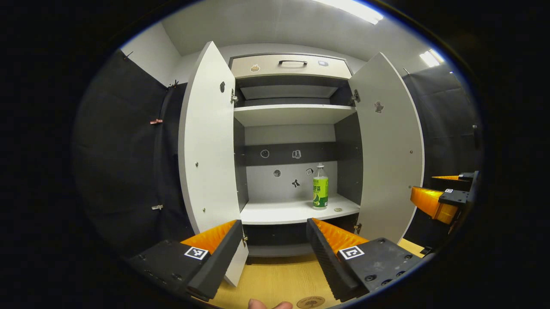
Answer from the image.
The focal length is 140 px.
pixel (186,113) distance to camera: 7 inches
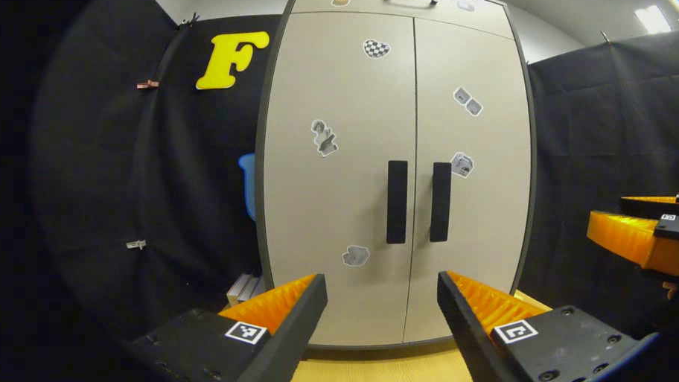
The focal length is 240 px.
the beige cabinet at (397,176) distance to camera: 14 inches
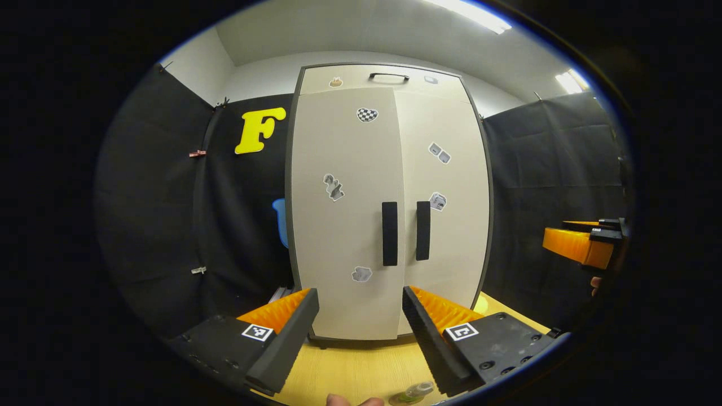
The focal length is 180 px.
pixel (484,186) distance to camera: 16 inches
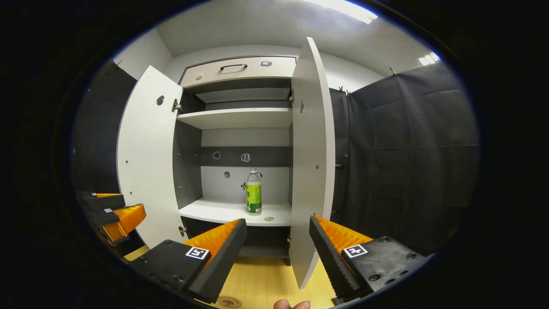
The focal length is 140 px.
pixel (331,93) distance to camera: 45 inches
